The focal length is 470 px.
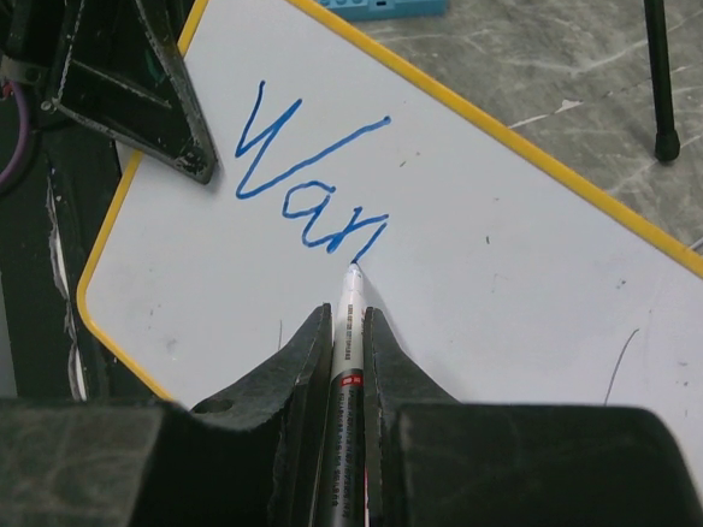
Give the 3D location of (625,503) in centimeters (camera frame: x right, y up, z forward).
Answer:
(1.7, -1.5, 2.9)

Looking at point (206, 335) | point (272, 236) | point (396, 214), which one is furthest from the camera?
point (206, 335)

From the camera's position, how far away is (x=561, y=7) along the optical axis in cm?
46.4

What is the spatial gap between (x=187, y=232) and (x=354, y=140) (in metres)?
0.100

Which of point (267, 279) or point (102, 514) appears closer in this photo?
point (102, 514)

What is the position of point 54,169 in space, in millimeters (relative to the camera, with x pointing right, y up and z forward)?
(-279, 89, 449)

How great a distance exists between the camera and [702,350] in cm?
16.1

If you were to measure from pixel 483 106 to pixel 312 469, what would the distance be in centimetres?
41.3

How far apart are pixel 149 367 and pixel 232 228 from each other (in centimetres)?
9.9

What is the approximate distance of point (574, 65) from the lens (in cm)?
44.5

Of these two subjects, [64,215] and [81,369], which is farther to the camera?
[64,215]

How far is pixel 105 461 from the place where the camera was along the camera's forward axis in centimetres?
3.2

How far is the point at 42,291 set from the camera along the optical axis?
0.416 m

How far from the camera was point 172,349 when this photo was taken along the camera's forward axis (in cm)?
25.6

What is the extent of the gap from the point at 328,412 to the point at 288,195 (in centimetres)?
12.2

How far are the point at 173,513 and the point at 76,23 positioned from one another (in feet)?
0.771

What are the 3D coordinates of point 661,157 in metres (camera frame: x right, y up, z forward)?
(0.274, 0.094, 0.405)

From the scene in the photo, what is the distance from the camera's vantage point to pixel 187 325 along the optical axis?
25.0 centimetres

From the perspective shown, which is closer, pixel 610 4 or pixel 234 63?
pixel 234 63

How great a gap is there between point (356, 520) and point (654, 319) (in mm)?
136

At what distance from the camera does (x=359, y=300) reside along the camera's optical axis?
6.64 inches

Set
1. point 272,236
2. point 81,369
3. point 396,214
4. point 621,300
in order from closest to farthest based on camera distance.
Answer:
1. point 621,300
2. point 396,214
3. point 272,236
4. point 81,369

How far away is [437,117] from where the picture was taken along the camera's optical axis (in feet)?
0.598
